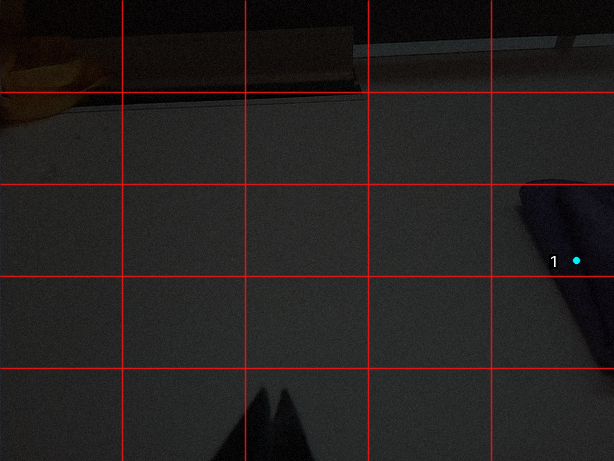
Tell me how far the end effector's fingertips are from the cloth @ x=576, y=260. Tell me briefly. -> Roughly 246 mm.
